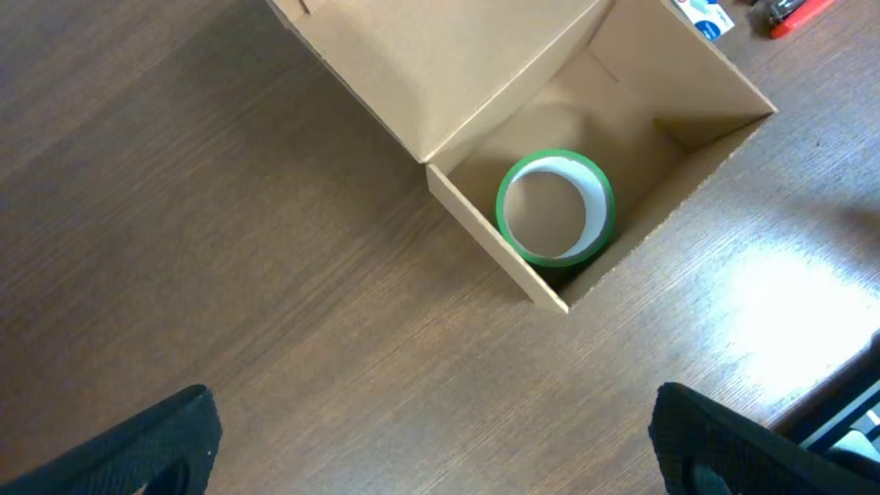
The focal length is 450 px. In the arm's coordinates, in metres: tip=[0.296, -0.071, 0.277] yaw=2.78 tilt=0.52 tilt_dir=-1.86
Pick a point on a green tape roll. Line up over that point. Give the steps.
Green tape roll: at (560, 162)
Going straight down, the gripper lands at: (452, 309)
Error right in the picture: about 0.084 m
Error up in the picture: about 0.120 m
Picture right, in the arm's axes = (cos(yaw), sin(yaw)) = (cos(2.78), sin(2.78)) = (-0.935, 0.354)
Picture up, in the arm's axes = (-sin(yaw), cos(yaw)) = (-0.354, -0.935)
Move = error right * picture right + error up * picture up = 0.084 * (-0.935, 0.354) + 0.120 * (-0.354, -0.935) = (-0.121, -0.082) m
New position = tip + move = (0.296, -0.071) + (-0.121, -0.082) = (0.175, -0.153) m
Length of the move = sqrt((-0.121)^2 + (-0.082)^2) = 0.146 m
Lined up to begin with (within 0.02 m)? 0.146 >= 0.02, so no
